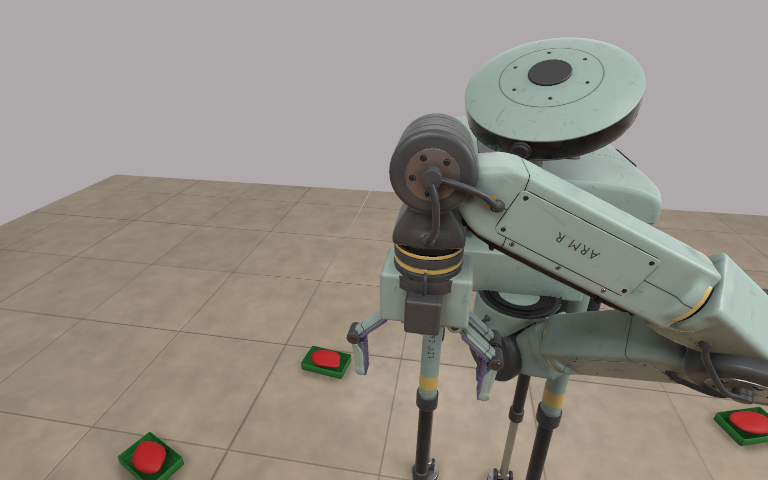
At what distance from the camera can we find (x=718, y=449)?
1.62 m

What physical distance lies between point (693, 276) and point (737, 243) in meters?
3.66

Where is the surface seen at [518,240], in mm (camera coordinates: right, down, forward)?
(109, 0, 337)

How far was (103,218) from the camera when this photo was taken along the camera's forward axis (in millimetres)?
3483

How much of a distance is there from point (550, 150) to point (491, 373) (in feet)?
1.02

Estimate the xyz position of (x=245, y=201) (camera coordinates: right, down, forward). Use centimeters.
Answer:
(-127.0, -35.3, 380.7)

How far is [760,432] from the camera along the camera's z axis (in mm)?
1632

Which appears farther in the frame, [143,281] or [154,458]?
[143,281]

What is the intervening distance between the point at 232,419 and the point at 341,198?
2.43 m

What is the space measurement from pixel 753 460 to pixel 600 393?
0.54 metres

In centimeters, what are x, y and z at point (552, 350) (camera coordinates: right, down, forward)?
(23.9, 15.7, 58.9)

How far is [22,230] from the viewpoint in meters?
3.29

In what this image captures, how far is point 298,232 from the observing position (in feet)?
10.68

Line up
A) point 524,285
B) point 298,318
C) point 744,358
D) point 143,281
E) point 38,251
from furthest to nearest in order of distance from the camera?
point 38,251, point 143,281, point 298,318, point 524,285, point 744,358

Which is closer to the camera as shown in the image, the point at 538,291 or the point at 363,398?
the point at 538,291

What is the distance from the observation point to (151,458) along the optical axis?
152.0 centimetres

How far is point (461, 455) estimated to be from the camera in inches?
62.75

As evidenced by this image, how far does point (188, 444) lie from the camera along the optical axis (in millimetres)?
1635

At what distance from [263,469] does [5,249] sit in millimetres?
2841

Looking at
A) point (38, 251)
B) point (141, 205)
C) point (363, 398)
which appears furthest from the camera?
point (141, 205)

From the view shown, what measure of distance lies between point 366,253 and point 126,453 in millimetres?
1779

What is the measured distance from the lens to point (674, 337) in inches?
15.25
